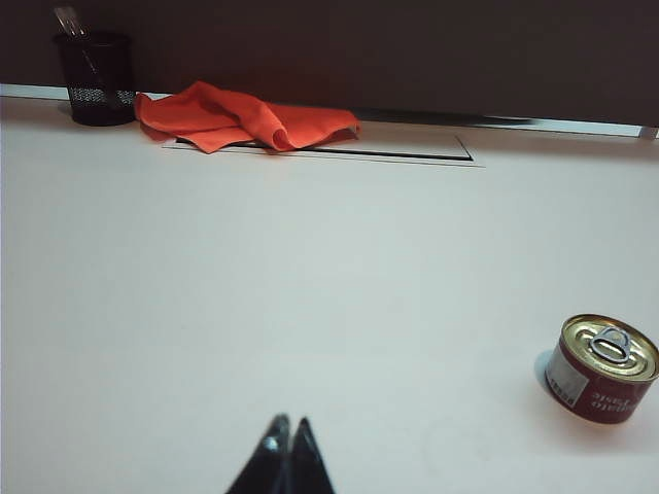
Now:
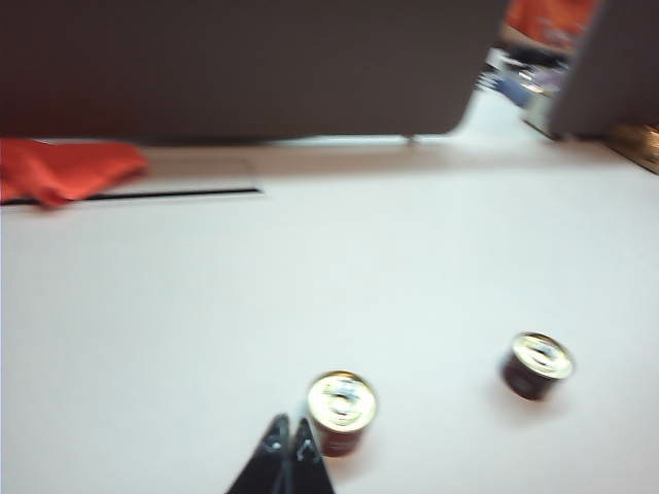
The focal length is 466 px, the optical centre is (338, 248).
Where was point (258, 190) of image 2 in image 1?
[473, 159]
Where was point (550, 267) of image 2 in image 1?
out of view
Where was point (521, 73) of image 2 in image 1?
out of view
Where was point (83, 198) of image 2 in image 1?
[306, 148]
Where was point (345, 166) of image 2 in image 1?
[572, 149]
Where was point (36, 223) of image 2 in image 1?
[264, 161]
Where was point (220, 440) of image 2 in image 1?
[440, 368]
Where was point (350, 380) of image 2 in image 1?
[619, 328]
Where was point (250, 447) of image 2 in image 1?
[477, 383]
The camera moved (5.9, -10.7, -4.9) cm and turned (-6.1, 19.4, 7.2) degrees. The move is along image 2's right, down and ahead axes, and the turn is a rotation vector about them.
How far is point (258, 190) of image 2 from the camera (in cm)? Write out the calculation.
In image 1: (473, 159)
Lens distortion: small
Corrected for the turn = (473, 159) rotated by (6.1, -19.4, -7.2) degrees = (298, 104)
Disparity in y = 104 - 190 = -86 px
Pixels from centre = 104 - 248 = -144 px
Depth = (focal length × move down - pixels from centre × move ahead) / disparity = (466 × (-10.7) - (-144) × (-4.9)) / (-86) = (-4986.2 - 705.6) / (-86) = -5691.8 / (-86) = 66.2 cm
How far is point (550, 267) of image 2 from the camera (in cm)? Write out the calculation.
In image 1: out of view, so can't triangulate
Depth ≈ 63.6 cm
